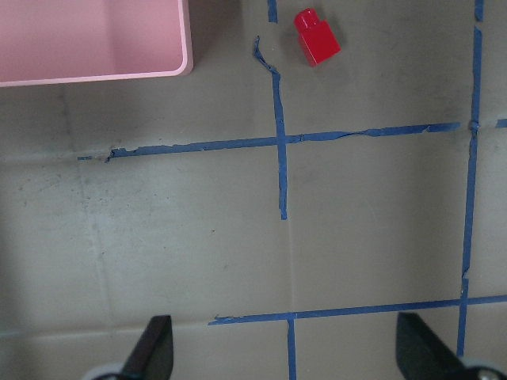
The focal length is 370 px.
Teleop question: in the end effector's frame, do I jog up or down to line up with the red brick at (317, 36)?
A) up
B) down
A
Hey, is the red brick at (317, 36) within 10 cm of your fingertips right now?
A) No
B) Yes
A
